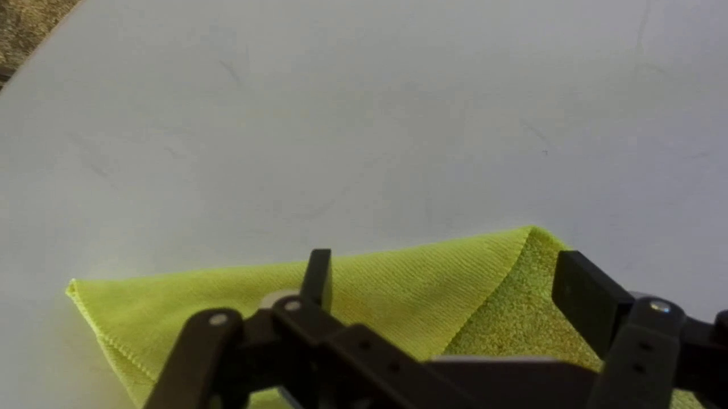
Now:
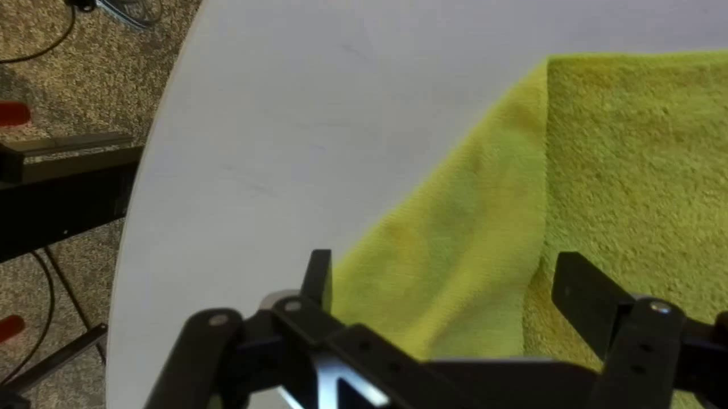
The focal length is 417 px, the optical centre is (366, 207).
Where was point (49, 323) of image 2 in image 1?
out of view
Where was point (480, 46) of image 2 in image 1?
[350, 113]
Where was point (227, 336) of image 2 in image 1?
on the gripper
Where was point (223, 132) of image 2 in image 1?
[85, 104]
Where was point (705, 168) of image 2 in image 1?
[515, 300]
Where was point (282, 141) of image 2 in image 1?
[140, 134]
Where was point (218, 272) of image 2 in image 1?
[29, 244]
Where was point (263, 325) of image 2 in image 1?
on the gripper
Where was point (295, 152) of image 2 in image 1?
[149, 149]
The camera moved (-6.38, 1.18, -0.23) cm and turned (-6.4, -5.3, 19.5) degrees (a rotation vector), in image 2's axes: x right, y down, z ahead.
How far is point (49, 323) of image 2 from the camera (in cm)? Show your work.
Same point in image 1: out of view, so can't triangulate
Depth ≈ 129.6 cm
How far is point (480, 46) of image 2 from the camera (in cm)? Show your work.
Same point in image 1: (350, 113)
Lens distortion: small
Corrected for the turn = (350, 113) rotated by (6.4, 5.3, -19.5) degrees = (349, 68)
Parallax in x = 349 - 480 = -131 px
Pixels from centre = 349 - 366 = -17 px
Depth = (focal length · move right - pixels from centre · move ahead) / parallax = (417 · (-6.38) - (-17) · (-0.23)) / (-131) = (-2660.46 - 3.91) / (-131) = -2664.37 / (-131) = 20.3 cm
